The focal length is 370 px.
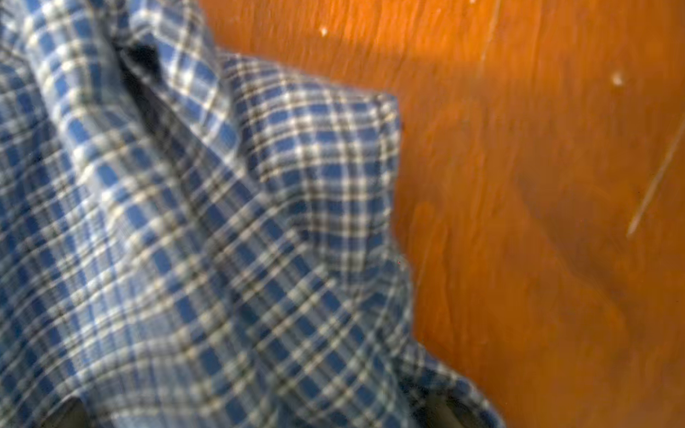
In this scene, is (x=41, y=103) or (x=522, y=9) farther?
(x=522, y=9)

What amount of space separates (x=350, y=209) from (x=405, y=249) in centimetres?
2.3

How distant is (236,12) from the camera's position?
10.1 cm

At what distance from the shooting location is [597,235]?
0.094 m

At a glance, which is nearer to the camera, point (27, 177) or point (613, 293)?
point (27, 177)

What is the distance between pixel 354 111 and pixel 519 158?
40 mm

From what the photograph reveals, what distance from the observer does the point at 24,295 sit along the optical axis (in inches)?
2.84

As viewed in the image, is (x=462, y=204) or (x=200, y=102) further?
(x=462, y=204)

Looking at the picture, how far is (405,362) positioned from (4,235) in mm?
95

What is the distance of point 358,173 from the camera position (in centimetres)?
8.3

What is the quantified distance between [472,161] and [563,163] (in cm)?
1.8

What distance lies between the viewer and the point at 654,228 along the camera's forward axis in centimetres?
9.3

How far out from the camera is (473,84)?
95 millimetres

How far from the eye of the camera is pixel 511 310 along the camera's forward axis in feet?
0.320

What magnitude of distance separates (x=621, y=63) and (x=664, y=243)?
0.036 meters

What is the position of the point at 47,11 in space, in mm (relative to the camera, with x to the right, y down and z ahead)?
(-61, -39, 64)

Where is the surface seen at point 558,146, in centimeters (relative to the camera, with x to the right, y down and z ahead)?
(4.6, -1.4, 9.4)

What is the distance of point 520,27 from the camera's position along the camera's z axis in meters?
0.093

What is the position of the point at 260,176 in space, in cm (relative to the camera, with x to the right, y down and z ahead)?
(-1.9, -0.8, 8.2)

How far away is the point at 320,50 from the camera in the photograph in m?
0.099

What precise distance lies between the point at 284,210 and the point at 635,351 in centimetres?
8.0
